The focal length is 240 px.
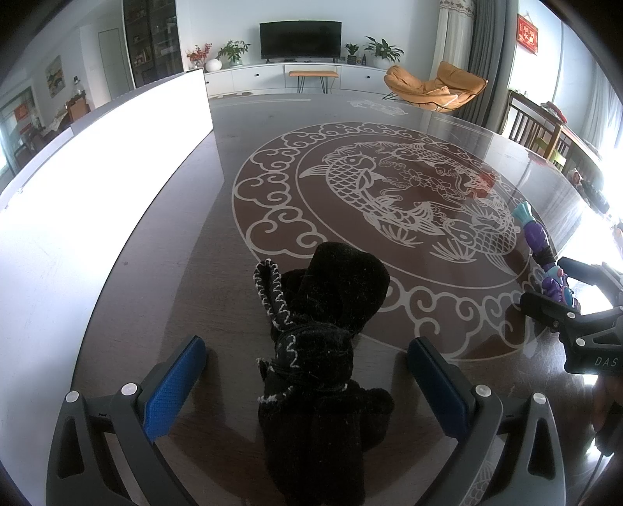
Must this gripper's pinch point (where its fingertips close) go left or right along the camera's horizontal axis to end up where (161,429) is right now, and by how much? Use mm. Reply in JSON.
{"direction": "left", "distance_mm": 49}

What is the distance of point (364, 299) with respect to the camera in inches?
3.76

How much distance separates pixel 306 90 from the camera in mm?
2057

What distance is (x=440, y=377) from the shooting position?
0.075 m

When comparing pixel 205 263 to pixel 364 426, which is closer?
pixel 364 426

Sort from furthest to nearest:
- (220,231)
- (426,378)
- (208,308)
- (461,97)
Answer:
1. (461,97)
2. (220,231)
3. (208,308)
4. (426,378)

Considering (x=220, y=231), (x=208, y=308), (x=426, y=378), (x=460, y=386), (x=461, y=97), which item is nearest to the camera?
(x=460, y=386)

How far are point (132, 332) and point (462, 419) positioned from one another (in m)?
0.162

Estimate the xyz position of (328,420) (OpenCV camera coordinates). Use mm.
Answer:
(7, 46, 63)

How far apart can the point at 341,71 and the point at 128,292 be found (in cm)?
275.3

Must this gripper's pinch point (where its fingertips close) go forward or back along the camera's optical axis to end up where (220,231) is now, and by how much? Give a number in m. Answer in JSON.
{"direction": "forward", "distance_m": 0.028}

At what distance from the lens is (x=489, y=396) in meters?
0.057

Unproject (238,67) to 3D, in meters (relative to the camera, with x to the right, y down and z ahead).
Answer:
(-0.729, -2.199, 1.870)

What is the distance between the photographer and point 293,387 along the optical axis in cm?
6.9

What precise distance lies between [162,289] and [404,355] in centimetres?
14.2

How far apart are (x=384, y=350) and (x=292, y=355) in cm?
6.0

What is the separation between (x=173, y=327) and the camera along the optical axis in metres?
0.116

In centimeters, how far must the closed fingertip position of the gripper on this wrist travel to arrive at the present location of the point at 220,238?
8.3

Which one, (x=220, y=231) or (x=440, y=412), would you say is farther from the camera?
(x=220, y=231)

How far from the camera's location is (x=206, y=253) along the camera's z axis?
0.483ft

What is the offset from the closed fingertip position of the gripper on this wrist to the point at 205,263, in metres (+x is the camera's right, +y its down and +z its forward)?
(-0.062, -0.039, 0.012)

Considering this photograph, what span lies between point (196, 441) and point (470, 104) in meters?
3.000

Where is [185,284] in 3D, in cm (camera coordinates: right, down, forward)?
(-7.2, 0.9, 13.3)

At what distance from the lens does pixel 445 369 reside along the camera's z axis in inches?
3.05

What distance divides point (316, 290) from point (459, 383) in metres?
0.069

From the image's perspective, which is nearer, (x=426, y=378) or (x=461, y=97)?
(x=426, y=378)

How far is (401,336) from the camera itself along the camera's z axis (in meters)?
0.115
